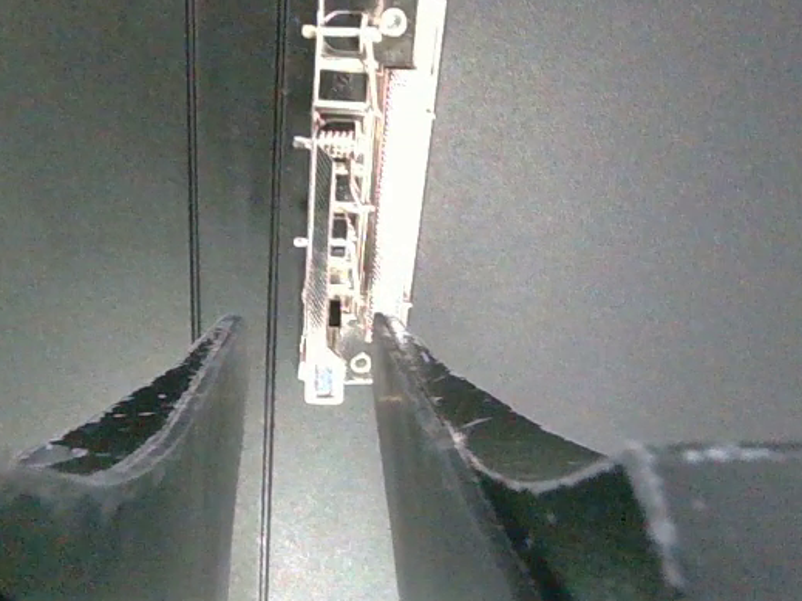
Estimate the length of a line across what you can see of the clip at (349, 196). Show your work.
Physical span ~ 2.8 cm
Edge pixels: (308, 193), (422, 202)
Span in the image = sqrt((422 - 308)**2 + (202 - 193)**2) = 114 px
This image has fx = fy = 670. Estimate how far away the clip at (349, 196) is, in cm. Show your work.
Distance = focal length * physical span / span in the image = 670 * 2.8 / 114 = 16.5 cm
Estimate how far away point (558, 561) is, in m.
0.04
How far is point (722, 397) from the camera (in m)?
0.20
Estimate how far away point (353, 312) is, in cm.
17.7
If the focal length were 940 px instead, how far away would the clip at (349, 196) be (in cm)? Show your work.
Distance = focal length * physical span / span in the image = 940 * 2.8 / 114 = 23.1 cm
